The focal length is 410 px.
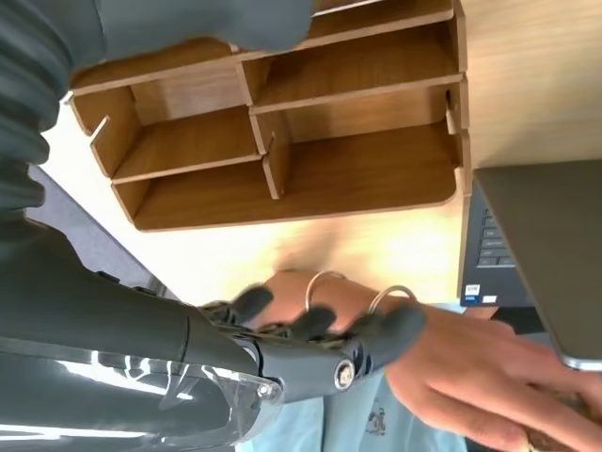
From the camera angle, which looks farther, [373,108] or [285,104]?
[373,108]

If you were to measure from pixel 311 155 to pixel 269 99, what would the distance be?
67mm

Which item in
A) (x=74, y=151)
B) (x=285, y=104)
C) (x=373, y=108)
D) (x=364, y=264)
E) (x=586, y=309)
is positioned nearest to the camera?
(x=586, y=309)

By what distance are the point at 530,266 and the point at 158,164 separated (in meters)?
0.219

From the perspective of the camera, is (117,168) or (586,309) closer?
(586,309)

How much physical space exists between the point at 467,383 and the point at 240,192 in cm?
19.2

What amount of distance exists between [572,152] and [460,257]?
0.177 m

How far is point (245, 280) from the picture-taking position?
0.582 m

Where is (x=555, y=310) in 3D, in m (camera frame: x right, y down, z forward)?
(0.107, 0.036, 0.165)

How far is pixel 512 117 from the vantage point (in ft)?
1.054

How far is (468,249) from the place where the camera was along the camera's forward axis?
444mm

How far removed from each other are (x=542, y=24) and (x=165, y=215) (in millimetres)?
282

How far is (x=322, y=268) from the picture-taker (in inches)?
21.31

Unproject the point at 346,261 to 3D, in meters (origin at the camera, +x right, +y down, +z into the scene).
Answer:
(0.060, 0.046, 0.523)

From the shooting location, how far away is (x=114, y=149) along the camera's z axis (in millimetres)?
262

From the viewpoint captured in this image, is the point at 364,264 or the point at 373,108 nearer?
the point at 373,108

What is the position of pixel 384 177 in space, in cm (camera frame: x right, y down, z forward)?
(5.0, -2.9, 24.1)

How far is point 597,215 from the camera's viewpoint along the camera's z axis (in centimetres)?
24.4

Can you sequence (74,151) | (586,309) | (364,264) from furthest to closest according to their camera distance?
(364,264), (74,151), (586,309)

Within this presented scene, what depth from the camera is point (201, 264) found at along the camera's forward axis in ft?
1.833

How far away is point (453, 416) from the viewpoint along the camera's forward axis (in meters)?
0.255

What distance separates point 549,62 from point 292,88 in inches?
7.90

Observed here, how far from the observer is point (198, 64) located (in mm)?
203
